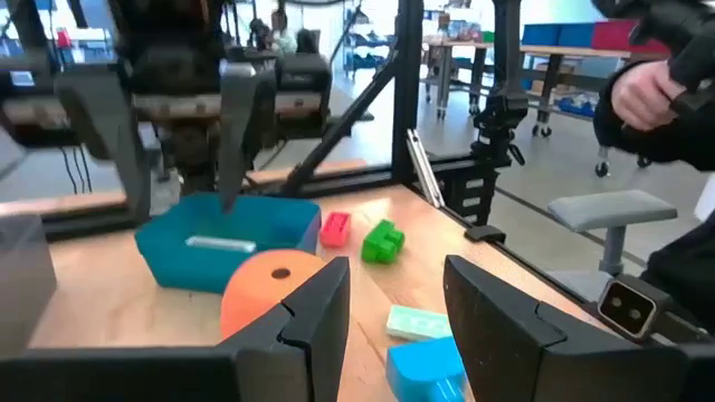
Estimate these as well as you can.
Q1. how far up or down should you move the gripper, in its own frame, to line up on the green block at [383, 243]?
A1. 145 millimeters down

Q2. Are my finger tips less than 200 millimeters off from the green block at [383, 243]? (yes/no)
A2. no

